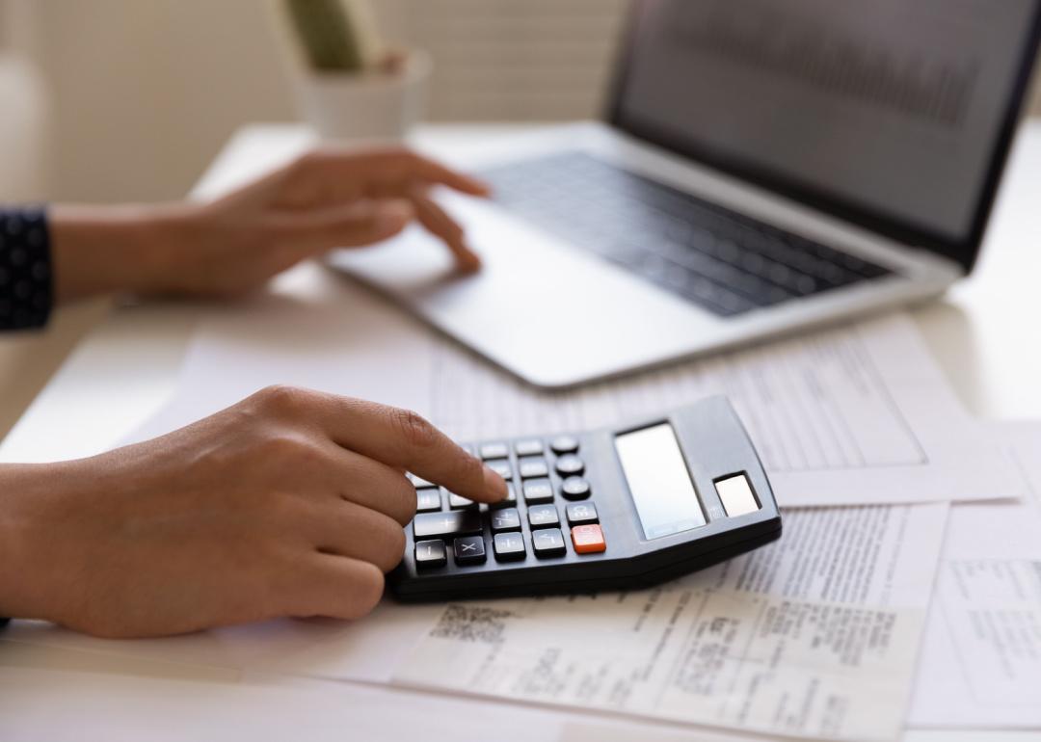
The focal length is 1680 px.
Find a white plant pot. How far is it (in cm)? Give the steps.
Location: (365, 101)
Endpoints: (300, 111), (426, 92)
Size in the image = √((426 - 300)² + (111 - 92)²) = 127 px
True size ≈ 7.6 cm
Depth = focal length × true size / size in the image = 1680 × 7.6 / 127 = 100.5 cm
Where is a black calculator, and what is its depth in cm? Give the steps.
Location: (595, 512)
Endpoints: (388, 577), (763, 471)
Size in the image = √((763 - 388)² + (577 - 471)²) = 390 px
True size ≈ 14.5 cm
Depth = focal length × true size / size in the image = 1680 × 14.5 / 390 = 62.5 cm
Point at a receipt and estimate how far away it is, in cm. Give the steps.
Location: (724, 634)
Endpoints: (394, 675), (923, 609)
Size in the image = √((923 - 394)² + (675 - 609)²) = 533 px
True size ≈ 18.8 cm
Depth = focal length × true size / size in the image = 1680 × 18.8 / 533 = 59.3 cm
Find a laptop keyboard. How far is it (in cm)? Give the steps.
Location: (672, 233)
Endpoints: (481, 173), (890, 274)
Size in the image = √((890 - 481)² + (274 - 173)²) = 421 px
True size ≈ 21.7 cm
Depth = focal length × true size / size in the image = 1680 × 21.7 / 421 = 86.6 cm
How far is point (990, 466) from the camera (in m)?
0.669
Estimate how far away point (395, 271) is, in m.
0.854
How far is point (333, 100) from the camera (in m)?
0.992
